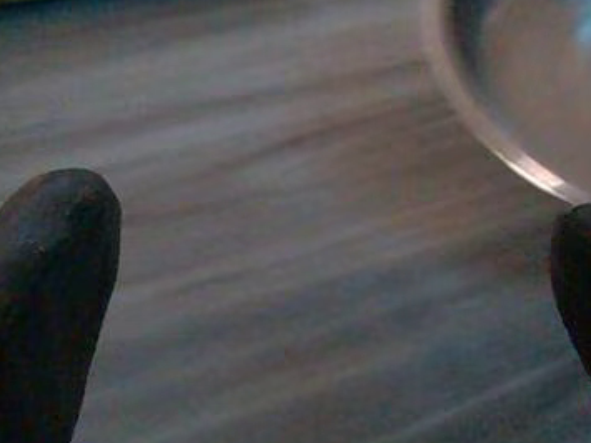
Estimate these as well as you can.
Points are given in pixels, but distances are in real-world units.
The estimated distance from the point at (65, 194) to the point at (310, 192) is 139 mm.
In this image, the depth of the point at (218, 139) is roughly 252 mm.
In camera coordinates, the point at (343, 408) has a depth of 156 mm.
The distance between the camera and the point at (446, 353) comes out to 167 mm.
